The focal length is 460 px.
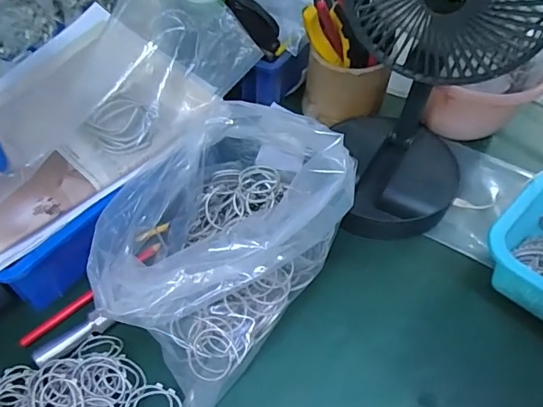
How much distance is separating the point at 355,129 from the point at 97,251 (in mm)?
356

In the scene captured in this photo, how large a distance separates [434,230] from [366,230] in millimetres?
72

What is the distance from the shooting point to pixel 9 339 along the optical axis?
40.3cm

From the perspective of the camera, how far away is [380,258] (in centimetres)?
49.5

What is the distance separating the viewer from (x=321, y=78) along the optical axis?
56.4 centimetres

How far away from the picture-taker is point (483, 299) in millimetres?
463

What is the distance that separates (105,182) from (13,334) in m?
0.17

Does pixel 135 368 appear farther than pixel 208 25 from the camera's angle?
No

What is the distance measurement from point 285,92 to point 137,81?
0.25m

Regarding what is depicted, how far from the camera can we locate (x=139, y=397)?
373 millimetres

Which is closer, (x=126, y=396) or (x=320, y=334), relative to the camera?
(x=126, y=396)

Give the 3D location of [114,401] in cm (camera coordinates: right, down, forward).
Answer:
(-13.3, 16.9, 36.2)

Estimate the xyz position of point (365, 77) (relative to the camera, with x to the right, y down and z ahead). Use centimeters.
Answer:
(10.3, -13.9, 54.8)

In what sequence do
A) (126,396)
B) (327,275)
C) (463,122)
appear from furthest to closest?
1. (463,122)
2. (327,275)
3. (126,396)

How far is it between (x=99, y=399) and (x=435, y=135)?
1.544 ft

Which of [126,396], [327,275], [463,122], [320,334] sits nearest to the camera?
[126,396]

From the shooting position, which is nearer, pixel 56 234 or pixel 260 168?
pixel 56 234

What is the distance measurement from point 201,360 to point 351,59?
1.195 ft

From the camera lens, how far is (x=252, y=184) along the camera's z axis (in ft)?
1.45

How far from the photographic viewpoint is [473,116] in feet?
1.82

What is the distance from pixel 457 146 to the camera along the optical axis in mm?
567

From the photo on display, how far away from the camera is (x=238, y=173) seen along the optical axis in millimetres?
443

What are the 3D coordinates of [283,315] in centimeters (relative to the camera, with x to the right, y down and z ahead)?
(1.1, 10.8, 43.5)
